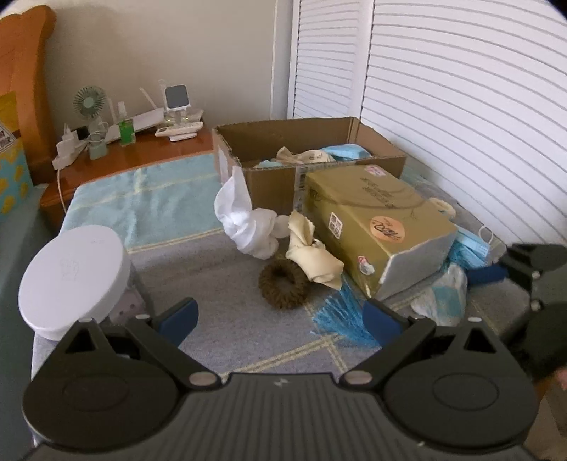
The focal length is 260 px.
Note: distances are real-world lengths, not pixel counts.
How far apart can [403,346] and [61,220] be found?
702mm

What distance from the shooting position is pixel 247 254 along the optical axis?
249 mm

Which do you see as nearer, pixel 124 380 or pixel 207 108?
pixel 124 380

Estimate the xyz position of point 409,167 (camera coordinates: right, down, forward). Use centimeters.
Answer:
(22.4, -12.2, 41.1)

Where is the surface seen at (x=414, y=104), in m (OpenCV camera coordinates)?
(0.239, -0.239, 0.387)

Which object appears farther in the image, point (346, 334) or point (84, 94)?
point (84, 94)

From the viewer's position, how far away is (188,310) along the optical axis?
122 mm

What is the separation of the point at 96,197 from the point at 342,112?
60.6 cm

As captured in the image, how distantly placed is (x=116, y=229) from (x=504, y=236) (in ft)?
1.719

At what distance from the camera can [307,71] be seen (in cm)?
73.7

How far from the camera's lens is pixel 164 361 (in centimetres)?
6.5

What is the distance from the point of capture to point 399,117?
430 millimetres

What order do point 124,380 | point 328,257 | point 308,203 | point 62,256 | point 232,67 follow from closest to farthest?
point 124,380, point 62,256, point 328,257, point 308,203, point 232,67

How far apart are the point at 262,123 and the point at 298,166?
132mm

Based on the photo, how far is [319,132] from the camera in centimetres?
38.2

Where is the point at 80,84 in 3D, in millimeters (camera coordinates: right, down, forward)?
(-664, -510, 573)

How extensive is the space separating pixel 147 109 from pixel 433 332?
3.169 ft

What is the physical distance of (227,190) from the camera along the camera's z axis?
209 millimetres

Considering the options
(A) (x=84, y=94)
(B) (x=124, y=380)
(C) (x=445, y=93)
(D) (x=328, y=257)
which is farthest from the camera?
(A) (x=84, y=94)

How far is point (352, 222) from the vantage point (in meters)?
0.206

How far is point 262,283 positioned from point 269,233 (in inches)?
1.75

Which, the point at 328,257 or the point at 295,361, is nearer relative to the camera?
the point at 295,361

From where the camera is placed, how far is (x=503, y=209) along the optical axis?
0.921ft
